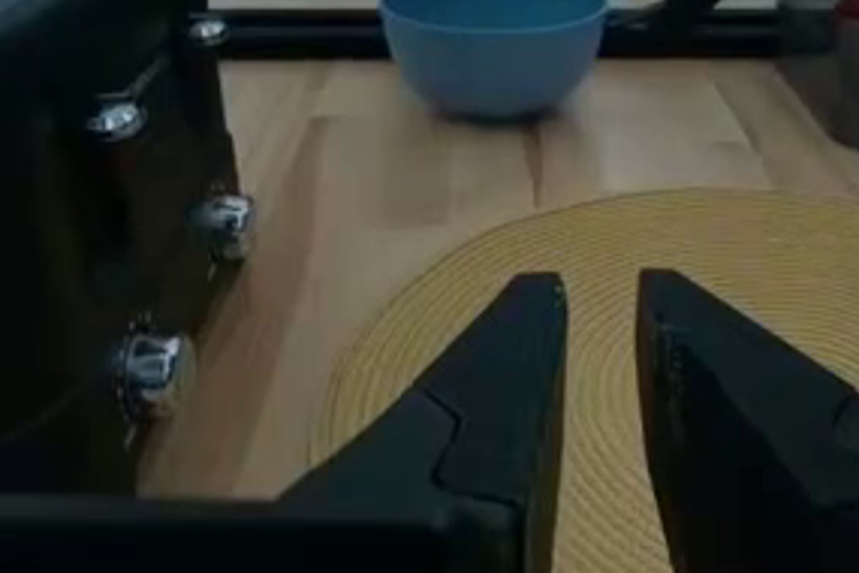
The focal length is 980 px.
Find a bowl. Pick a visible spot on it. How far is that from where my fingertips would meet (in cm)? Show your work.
Where the fingertips would meet: pixel (618, 322), depth ≈ 11.0 cm
Bowl: pixel (483, 64), depth ≈ 59.2 cm
Ahead = object depth − fingertip depth = 59.2 − 11.0 = 48.2 cm
Right of the fingertips ≈ -3.7 cm
Down from the fingertips ≈ -7.1 cm
Straight-line distance = √(ahead² + right² + down²) = √(48.2² + (-3.7)² + (-7.1)²) = 48.9 cm
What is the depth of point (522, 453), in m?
0.07
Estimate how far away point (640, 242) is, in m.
0.49
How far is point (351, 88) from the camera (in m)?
0.69
